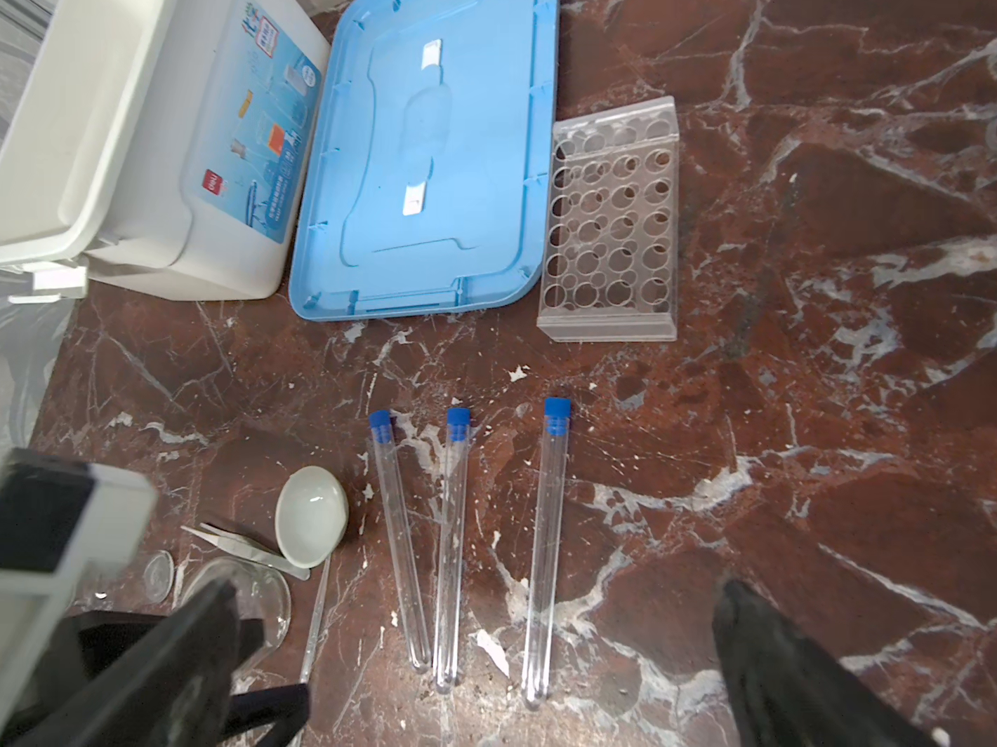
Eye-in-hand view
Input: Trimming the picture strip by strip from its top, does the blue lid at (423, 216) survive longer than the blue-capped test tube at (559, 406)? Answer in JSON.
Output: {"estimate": "no"}
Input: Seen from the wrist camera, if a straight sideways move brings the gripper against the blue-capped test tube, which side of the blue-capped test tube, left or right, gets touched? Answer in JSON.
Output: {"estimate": "left"}
